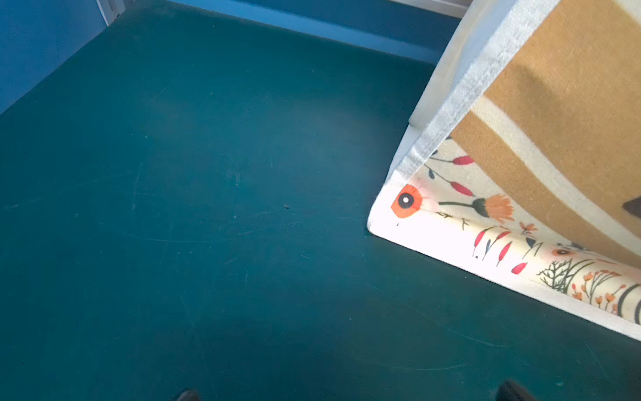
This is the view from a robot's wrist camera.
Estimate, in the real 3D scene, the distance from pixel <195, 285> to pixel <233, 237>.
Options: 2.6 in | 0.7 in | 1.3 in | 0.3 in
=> 1.3 in
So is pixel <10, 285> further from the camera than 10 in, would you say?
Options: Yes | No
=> No
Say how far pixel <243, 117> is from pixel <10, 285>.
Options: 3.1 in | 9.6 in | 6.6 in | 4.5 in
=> 6.6 in
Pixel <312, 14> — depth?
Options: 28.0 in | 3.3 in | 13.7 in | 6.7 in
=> 13.7 in
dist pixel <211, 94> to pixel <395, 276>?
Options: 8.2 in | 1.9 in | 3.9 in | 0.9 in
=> 8.2 in
